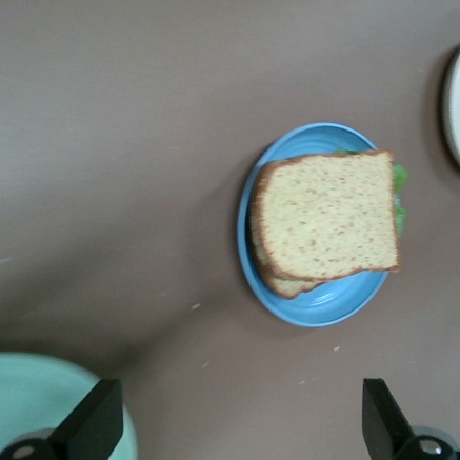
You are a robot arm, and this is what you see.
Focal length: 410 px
In the wrist camera view, aligning the jaws with the slice at [323, 210] takes a move of 5.7 centimeters to the right and 6.5 centimeters up.
The slice at [323, 210] lies ahead of the gripper tips, along the gripper axis, by 20.1 centimeters.
To reach the blue plate at [335, 301], the hand has to go right.
In the pointing direction, the distance still to close between the jaws and the blue plate at [335, 301] is 26.9 centimeters.
